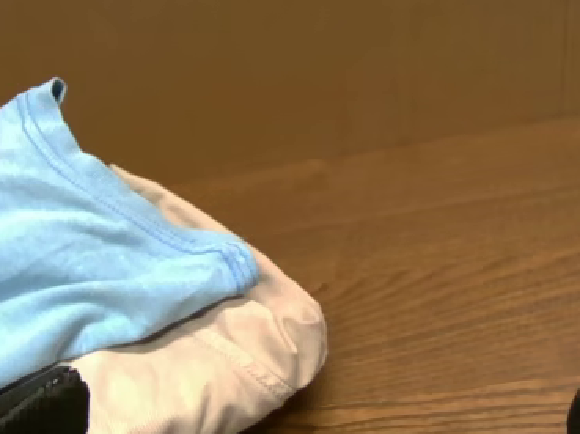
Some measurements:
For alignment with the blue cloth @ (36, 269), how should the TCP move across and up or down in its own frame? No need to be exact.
Go 6 inches to the left and 2 inches down.
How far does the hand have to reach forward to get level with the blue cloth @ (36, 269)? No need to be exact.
5 inches in the pointing direction.
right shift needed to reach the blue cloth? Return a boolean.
False
